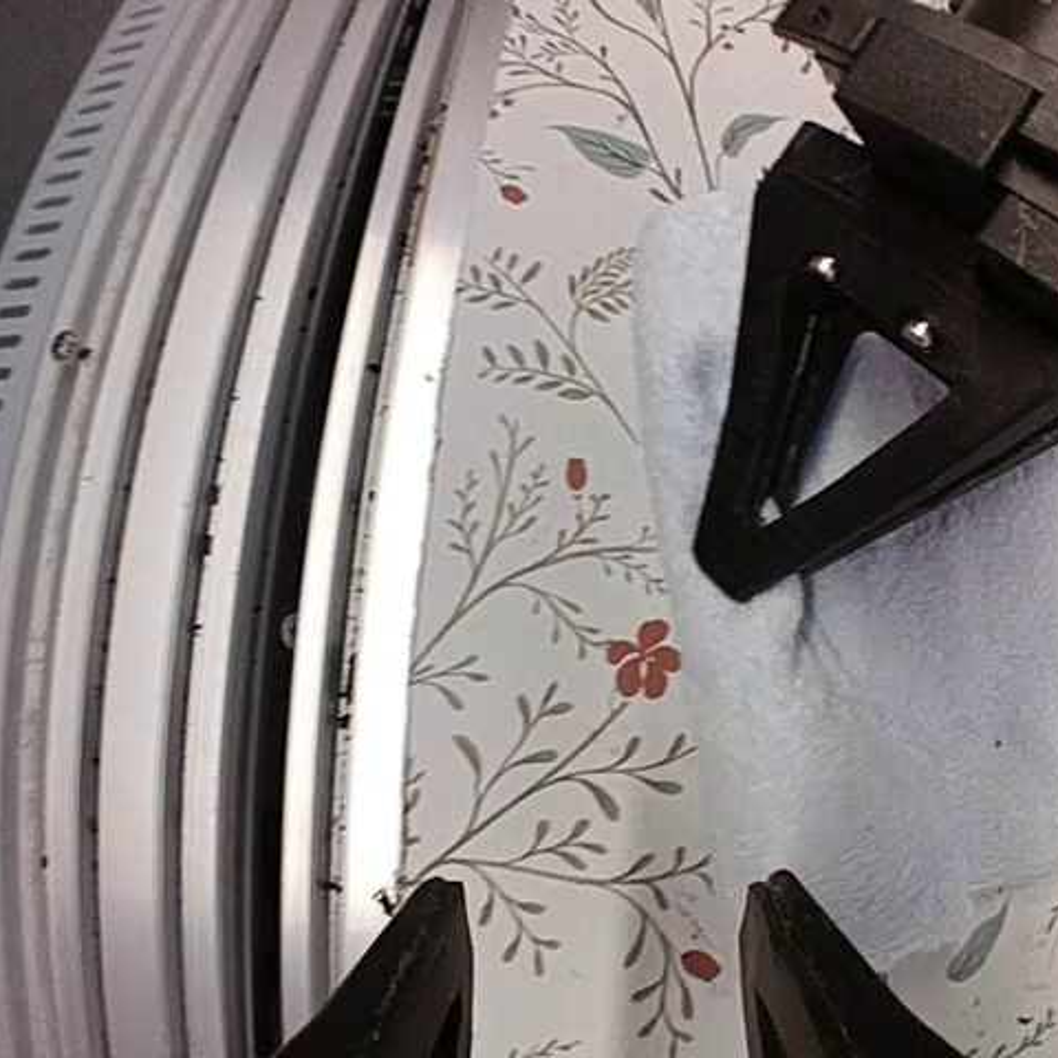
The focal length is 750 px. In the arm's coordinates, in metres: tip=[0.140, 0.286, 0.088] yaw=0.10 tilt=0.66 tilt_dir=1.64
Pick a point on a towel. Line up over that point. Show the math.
Towel: pixel (942, 717)
Where the gripper would land: (596, 814)
Offset right in the image ≈ 0.083 m
Offset up in the image ≈ 0.020 m
Image right, in the arm's axes = (cos(yaw), sin(yaw)) = (cos(0.10), sin(0.10)) = (0.995, 0.100)
Image up, in the arm's axes = (-sin(yaw), cos(yaw)) = (-0.100, 0.995)
Move = offset right · image right + offset up · image up = 0.083 · (0.995, 0.100) + 0.020 · (-0.100, 0.995) = (0.081, 0.028) m
Target = tip + move = (0.140, 0.286) + (0.081, 0.028) = (0.221, 0.314) m
Length of the move = √(0.081² + 0.028²) = 0.086 m
Lined up before moving (within 0.02 m)? 0.086 ≥ 0.02, so no
